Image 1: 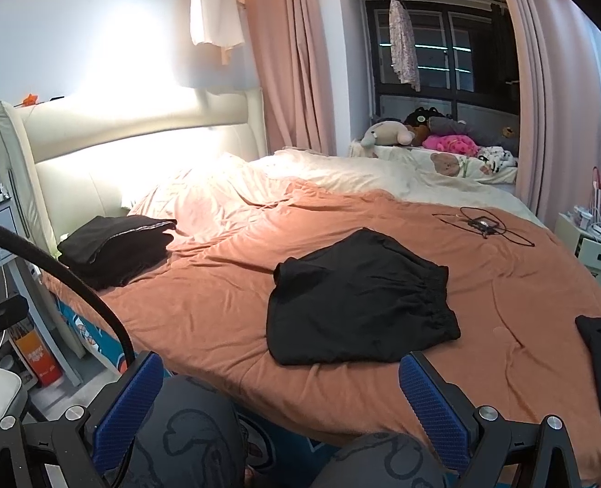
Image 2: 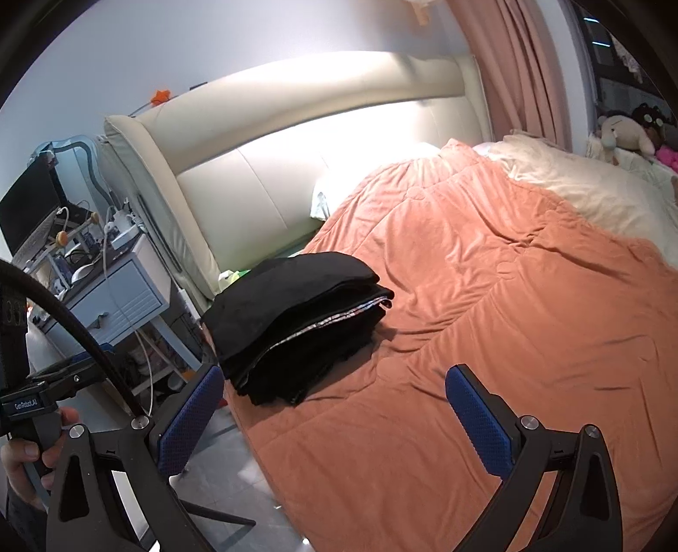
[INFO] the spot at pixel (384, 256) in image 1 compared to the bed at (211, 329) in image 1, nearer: the bed at (211, 329) in image 1
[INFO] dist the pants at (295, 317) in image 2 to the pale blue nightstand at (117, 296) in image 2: 49.8 centimeters
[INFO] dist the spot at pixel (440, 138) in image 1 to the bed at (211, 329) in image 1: 169.0 centimeters
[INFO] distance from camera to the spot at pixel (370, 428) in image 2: 36.5 centimeters
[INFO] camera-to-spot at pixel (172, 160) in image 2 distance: 72.2 centimeters
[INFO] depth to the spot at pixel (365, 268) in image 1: 53.4 centimeters
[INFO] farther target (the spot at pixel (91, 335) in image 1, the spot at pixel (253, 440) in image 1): the spot at pixel (91, 335) in image 1
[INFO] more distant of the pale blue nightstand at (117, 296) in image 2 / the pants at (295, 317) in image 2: the pale blue nightstand
